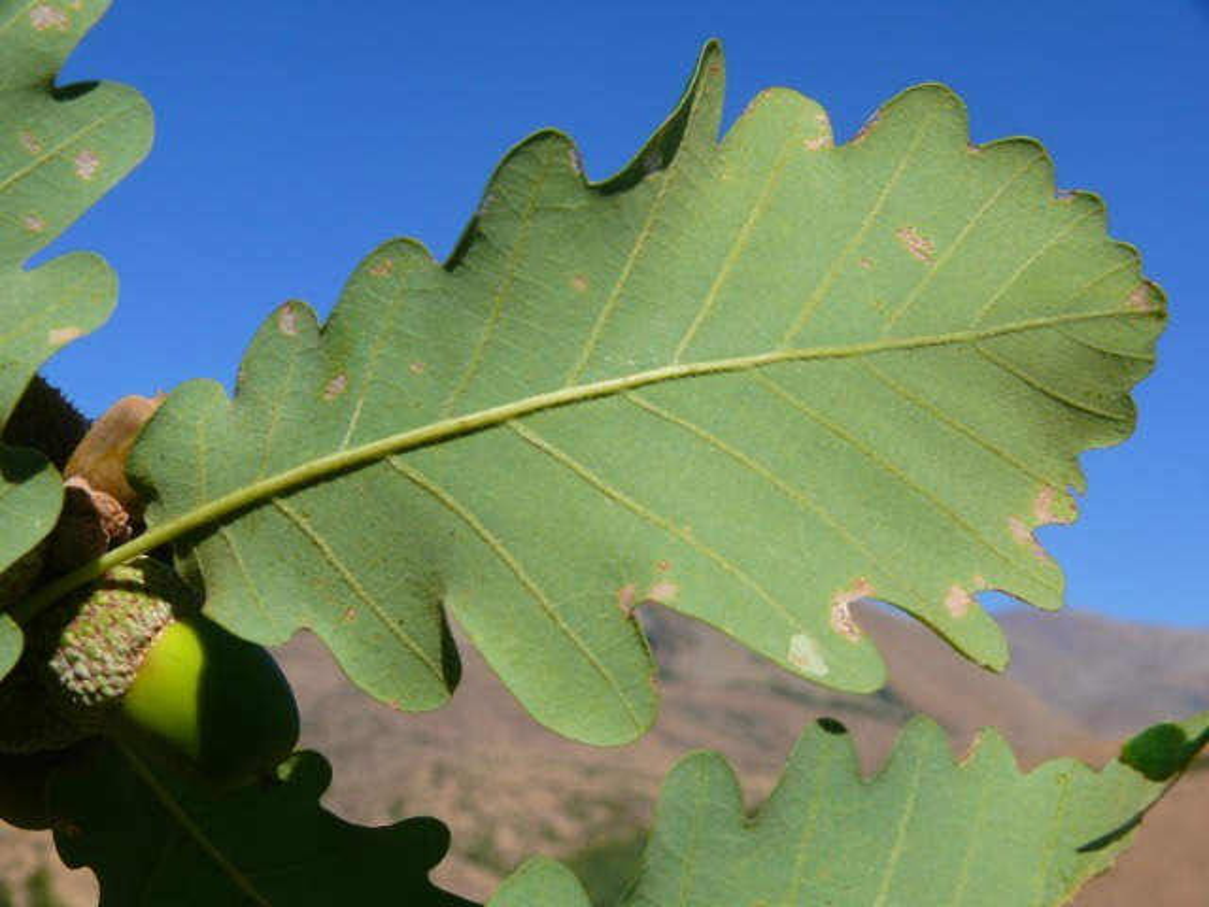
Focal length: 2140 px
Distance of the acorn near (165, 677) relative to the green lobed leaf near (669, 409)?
around 49 mm
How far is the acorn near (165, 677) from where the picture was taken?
around 184 mm
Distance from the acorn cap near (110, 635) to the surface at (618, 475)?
around 45 mm
